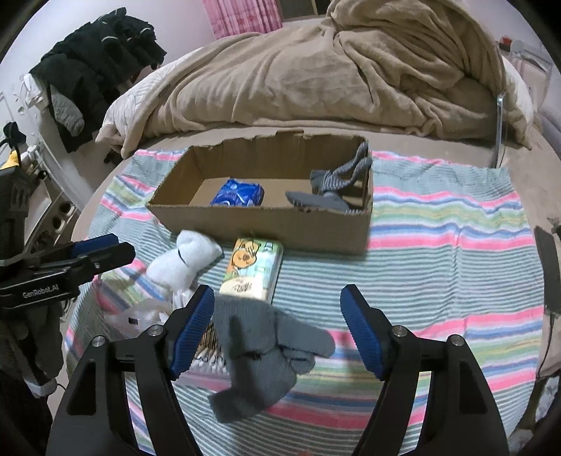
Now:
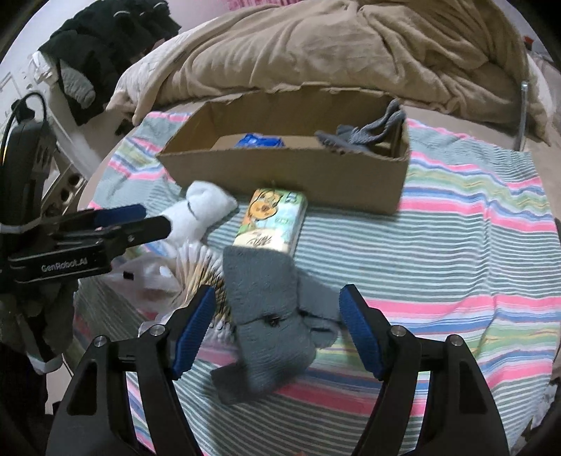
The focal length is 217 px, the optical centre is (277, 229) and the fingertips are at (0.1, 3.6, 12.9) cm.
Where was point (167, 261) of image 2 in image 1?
[165, 308]
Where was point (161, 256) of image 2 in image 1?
[160, 304]
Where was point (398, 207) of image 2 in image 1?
[367, 247]
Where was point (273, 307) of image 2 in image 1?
[256, 344]
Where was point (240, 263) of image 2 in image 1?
[227, 306]
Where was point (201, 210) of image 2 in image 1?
[190, 258]
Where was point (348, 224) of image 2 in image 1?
[321, 267]
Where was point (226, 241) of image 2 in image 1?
[213, 284]
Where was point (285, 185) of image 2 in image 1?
[262, 234]
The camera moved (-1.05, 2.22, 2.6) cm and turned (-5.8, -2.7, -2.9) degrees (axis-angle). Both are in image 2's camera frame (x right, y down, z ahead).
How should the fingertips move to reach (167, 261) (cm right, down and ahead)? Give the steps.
Same point in image 1: (165, 308)
Lens distortion: too large to triangulate
Estimated depth ~ 14.1 cm
Right of the camera ~ -8.0 cm
Down from the camera ~ 2.3 cm
Offset = (right, down, depth) - fingertips = (-8.0, 2.3, 14.1) - (0.1, 3.6, 12.9) = (-8.1, -1.3, 1.2) cm
Between the fingers? no
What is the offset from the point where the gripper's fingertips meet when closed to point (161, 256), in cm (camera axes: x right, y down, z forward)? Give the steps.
Same point in image 1: (160, 304)
Lens distortion: too large to triangulate
Estimated depth ~ 14.4 cm
Right of the camera ~ -8.6 cm
Down from the camera ~ 2.0 cm
Offset = (right, down, depth) - fingertips = (-8.6, 2.0, 14.4) - (0.1, 3.6, 12.9) = (-8.7, -1.6, 1.5) cm
Between the fingers? no
